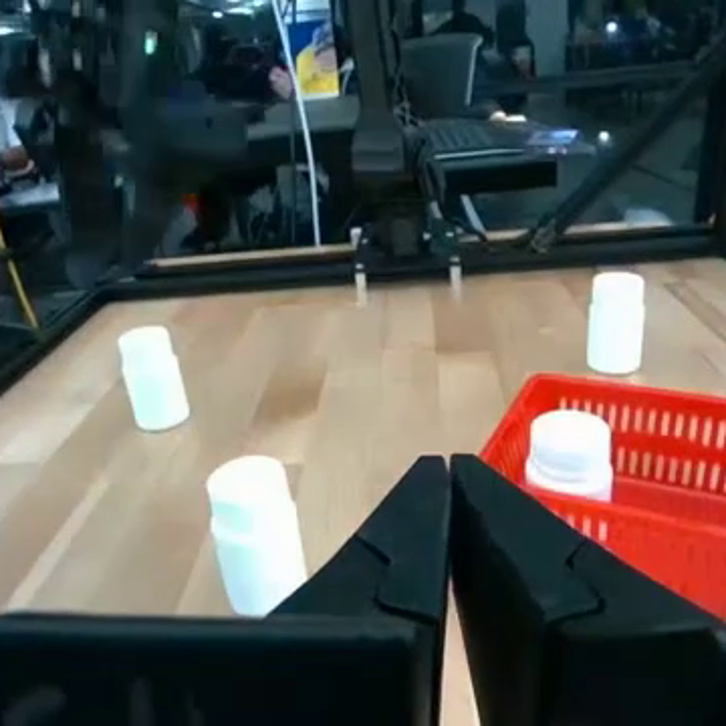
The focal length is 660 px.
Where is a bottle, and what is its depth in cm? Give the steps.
Position in the image: (614, 343)
Opposite edges: (589, 323), (644, 323)
Span in pixels = 644 - 589 = 55 px
Physical span ≈ 3.9 cm
Distance from the camera = focal length · physical span / span in pixels = 660 · 3.9 / 55 = 46.8 cm
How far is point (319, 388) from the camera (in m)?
0.528
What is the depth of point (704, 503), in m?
0.355
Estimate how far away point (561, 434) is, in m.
0.305
